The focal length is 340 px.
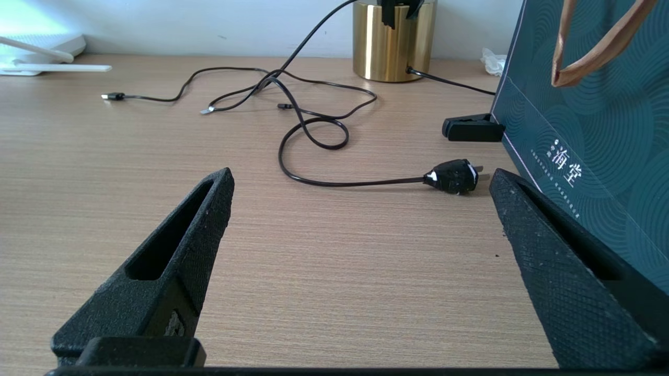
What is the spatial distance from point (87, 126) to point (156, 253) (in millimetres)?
423

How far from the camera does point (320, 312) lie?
0.21m

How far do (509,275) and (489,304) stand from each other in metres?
0.03

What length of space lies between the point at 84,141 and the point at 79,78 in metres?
0.22

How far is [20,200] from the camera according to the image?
0.30m

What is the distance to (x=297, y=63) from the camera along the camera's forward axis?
561 millimetres

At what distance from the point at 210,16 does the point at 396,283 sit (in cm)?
54.2

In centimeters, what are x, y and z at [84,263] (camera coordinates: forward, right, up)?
(24.2, -18.0, -5.2)

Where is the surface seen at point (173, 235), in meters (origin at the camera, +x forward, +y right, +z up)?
(0.086, -0.041, -0.011)

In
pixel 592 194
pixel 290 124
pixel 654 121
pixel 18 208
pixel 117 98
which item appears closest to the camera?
pixel 654 121

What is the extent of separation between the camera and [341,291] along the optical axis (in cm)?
22.3

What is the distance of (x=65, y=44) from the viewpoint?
0.56 m

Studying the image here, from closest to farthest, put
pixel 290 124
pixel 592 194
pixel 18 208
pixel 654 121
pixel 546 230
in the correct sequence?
pixel 546 230 → pixel 654 121 → pixel 592 194 → pixel 18 208 → pixel 290 124

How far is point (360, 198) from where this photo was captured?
297 mm

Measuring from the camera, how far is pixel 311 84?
0.49 m

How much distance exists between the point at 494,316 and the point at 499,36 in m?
0.49

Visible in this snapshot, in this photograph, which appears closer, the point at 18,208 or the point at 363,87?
the point at 18,208

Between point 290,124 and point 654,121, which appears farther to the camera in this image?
point 290,124

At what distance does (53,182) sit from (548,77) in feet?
1.51

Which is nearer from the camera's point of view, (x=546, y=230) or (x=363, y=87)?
(x=546, y=230)

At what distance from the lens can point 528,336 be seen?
7.88 inches

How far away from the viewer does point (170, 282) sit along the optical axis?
0.238ft

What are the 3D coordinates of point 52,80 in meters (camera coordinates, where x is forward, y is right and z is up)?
(0.513, -0.433, 0.171)
